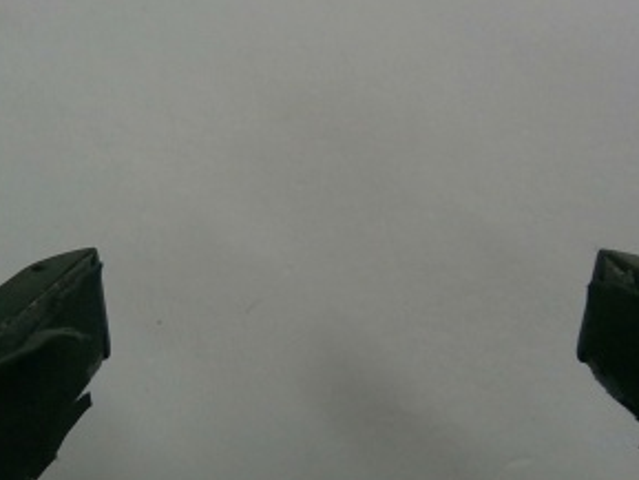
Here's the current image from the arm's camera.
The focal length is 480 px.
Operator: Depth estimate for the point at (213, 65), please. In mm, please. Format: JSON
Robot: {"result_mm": 213}
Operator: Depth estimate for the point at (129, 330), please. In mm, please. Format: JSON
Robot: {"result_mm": 159}
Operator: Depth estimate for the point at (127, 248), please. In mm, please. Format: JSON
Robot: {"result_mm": 172}
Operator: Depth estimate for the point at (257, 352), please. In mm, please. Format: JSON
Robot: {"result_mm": 158}
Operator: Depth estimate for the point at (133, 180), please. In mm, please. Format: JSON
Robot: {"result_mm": 185}
